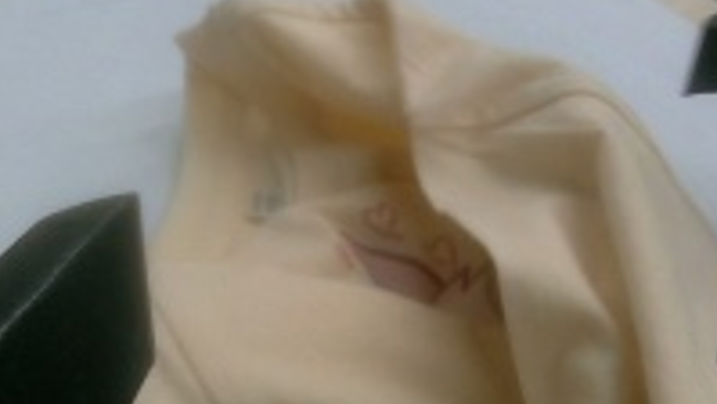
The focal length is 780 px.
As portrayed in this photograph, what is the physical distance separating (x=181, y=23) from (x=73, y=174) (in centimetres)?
11.0

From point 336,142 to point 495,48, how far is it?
62 mm

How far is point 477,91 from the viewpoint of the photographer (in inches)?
9.17

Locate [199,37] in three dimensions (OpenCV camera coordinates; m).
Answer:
(-0.053, -0.055, 0.266)

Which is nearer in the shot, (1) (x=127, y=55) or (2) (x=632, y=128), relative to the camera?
(2) (x=632, y=128)

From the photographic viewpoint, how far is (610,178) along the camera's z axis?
191mm

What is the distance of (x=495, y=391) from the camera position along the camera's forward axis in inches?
7.80

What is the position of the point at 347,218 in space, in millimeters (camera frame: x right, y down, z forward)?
(-3, 5, 251)

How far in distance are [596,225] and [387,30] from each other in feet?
0.322

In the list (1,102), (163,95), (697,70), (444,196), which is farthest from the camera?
(163,95)

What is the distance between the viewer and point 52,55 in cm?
30.1

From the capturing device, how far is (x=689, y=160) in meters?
0.366

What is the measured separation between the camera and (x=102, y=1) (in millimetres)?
338

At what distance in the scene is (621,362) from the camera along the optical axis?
6.52 inches

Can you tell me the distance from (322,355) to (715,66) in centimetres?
14.4

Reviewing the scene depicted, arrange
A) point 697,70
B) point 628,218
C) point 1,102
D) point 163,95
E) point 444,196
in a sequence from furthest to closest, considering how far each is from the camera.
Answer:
point 163,95, point 1,102, point 697,70, point 444,196, point 628,218

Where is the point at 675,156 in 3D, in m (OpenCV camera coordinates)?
(0.148, -0.021, 0.365)

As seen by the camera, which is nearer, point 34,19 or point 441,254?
point 441,254

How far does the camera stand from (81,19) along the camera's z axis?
324 millimetres

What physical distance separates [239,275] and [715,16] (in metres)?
0.154

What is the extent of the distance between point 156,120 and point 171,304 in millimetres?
114

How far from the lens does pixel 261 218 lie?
25.4 centimetres
